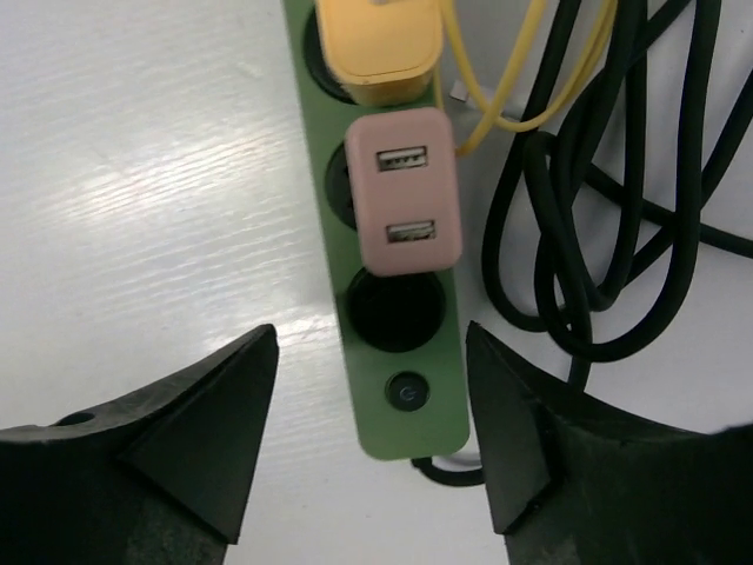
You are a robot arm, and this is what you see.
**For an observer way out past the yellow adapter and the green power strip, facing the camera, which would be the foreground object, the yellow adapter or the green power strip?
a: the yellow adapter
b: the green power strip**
b

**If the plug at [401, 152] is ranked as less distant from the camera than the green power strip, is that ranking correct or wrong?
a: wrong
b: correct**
b

